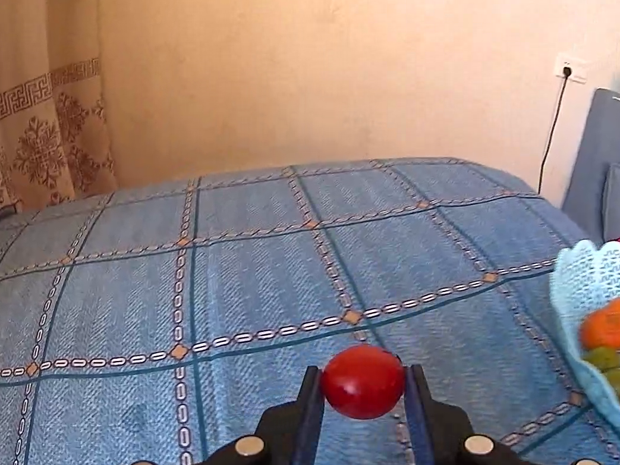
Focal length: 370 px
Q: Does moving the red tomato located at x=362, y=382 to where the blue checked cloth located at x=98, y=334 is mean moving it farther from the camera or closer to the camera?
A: farther
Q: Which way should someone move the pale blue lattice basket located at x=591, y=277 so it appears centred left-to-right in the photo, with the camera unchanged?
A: left
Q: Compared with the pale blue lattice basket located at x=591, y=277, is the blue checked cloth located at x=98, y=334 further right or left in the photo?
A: left
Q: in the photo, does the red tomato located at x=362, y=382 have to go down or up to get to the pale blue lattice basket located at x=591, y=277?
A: up
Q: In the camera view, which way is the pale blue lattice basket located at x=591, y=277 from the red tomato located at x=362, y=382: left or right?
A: right
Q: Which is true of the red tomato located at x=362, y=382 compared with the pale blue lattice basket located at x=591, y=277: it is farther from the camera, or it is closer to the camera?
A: closer
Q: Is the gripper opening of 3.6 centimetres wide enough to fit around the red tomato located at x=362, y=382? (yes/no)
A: Yes.
